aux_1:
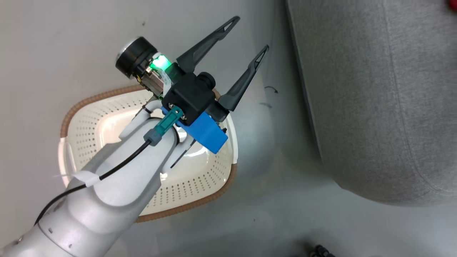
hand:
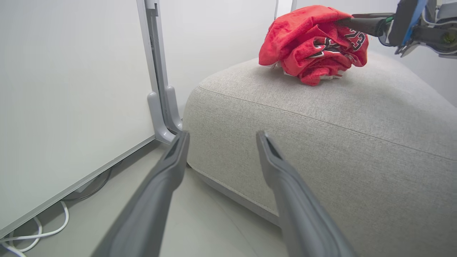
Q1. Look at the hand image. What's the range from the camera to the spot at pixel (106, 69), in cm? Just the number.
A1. 45.1

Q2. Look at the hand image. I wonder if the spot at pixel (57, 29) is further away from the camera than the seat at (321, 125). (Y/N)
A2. Y

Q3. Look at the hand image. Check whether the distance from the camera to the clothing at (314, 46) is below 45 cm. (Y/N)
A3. Y

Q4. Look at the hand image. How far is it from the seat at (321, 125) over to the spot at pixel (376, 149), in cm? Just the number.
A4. 7.5

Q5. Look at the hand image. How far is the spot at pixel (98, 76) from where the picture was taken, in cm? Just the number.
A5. 43.8

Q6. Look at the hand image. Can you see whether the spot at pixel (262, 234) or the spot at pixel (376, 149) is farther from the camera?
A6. spot at pixel (262, 234)

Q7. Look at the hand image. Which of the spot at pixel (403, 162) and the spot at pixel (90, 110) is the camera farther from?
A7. spot at pixel (90, 110)

